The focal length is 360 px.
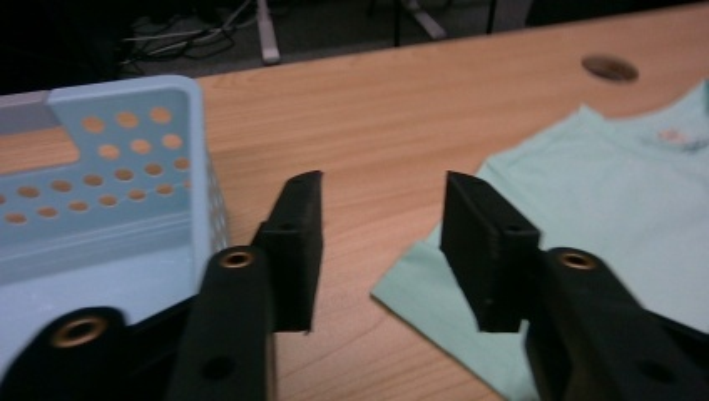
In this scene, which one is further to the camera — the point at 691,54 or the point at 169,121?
the point at 691,54

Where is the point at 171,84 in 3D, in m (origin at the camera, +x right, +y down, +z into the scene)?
(-0.084, -0.054, 0.166)

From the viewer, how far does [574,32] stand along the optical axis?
1.266 ft

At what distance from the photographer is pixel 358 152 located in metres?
0.259

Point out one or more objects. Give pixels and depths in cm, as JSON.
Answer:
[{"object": "light blue perforated basket", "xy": [126, 167], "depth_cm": 19.0}]

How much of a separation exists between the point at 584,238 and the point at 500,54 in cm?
21.5

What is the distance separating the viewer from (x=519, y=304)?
0.265 feet

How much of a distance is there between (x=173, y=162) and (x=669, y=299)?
275mm

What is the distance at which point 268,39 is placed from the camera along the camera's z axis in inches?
62.09

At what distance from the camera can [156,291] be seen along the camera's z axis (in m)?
0.190

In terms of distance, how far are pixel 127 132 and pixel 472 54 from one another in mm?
305

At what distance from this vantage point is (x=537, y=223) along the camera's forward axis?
0.222m

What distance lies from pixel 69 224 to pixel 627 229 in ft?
1.075

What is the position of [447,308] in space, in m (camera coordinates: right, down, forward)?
(0.047, 0.055, 0.186)

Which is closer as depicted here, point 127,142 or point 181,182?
point 127,142

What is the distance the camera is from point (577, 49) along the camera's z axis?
36.3 cm

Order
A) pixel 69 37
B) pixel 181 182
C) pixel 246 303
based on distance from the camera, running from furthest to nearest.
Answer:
pixel 69 37 > pixel 181 182 > pixel 246 303

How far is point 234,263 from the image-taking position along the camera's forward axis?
0.239 ft
